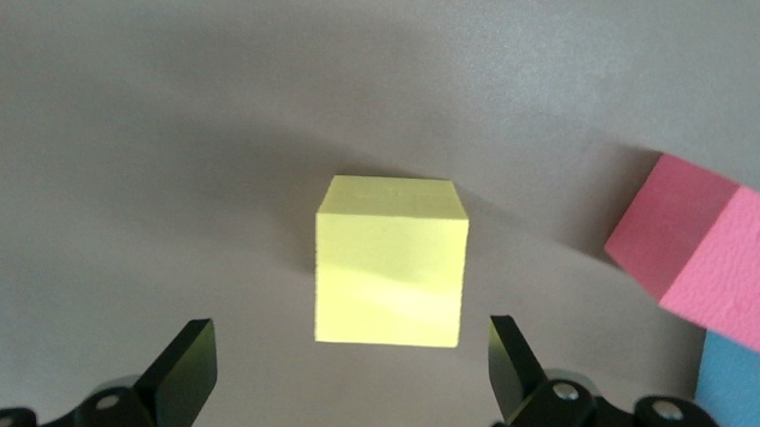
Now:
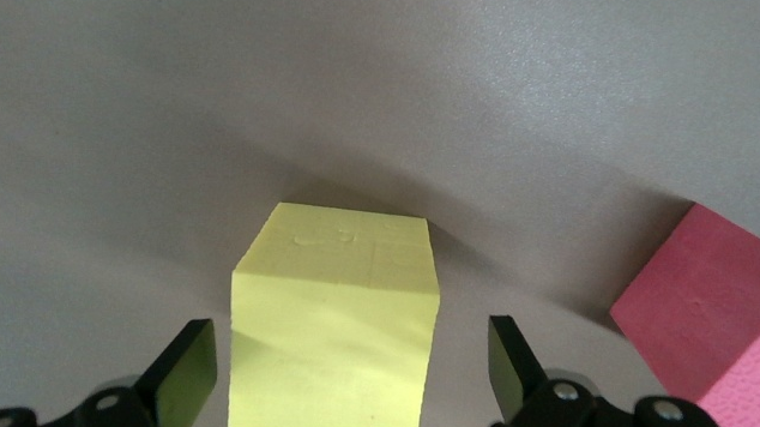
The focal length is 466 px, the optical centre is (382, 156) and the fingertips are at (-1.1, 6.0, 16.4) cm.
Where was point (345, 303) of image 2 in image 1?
[399, 230]
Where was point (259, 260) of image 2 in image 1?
[333, 206]
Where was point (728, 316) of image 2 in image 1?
[686, 228]
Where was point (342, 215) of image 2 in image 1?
[386, 180]
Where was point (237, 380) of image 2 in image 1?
[322, 294]
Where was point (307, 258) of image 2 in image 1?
[367, 204]
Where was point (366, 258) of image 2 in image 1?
[410, 203]
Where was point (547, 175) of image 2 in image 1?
[543, 139]
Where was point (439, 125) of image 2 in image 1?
[456, 105]
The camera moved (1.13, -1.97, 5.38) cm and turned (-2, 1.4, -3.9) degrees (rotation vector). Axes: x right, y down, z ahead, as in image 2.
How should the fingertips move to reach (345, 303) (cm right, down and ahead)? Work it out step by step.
Match in image 1: (399, 230)
Lens distortion: small
Corrected for the turn = (399, 230) rotated by (2, -1.4, 3.9) degrees = (383, 214)
Parallax in y = 214 - 303 = -89 px
Pixels from centre = 214 - 156 = 58 px
Depth = (focal length × move down - pixels from centre × move ahead) / parallax = (466 × (-1.97) - 58 × 5.38) / (-89) = (-918.02 - 312.04) / (-89) = -1230.06 / (-89) = 13.8 cm
Right of the camera = (x - centre x) × depth / focal length = (345 - 382) × 13.8 / 466 = -1.1 cm
Down from the camera = (y - centre y) × depth / focal length = (303 - 156) × 13.8 / 466 = 4.4 cm
From the fingertips = (right, down, depth) - fingertips = (-1.1, 4.4, 13.8) - (-1.1, 6.0, 16.4) = (0.0, -1.6, -2.6) cm
Between the fingers? no
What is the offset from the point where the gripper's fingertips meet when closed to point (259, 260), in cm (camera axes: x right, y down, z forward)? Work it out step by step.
Match in image 1: (333, 206)
Lens distortion: small
Corrected for the turn = (333, 206) rotated by (2, -1.4, 3.9) degrees = (319, 186)
Parallax in y = 186 - 260 = -74 px
Pixels from centre = 186 - 156 = 30 px
Depth = (focal length × move down - pixels from centre × move ahead) / parallax = (466 × (-1.97) - 30 × 5.38) / (-74) = (-918.02 - 161.4) / (-74) = -1079.42 / (-74) = 14.6 cm
Right of the camera = (x - centre x) × depth / focal length = (259 - 382) × 14.6 / 466 = -3.9 cm
Down from the camera = (y - centre y) × depth / focal length = (260 - 156) × 14.6 / 466 = 3.3 cm
From the fingertips = (right, down, depth) - fingertips = (-3.9, 3.3, 14.6) - (-1.1, 6.0, 16.4) = (-2.8, -2.7, -1.8) cm
Between the fingers? no
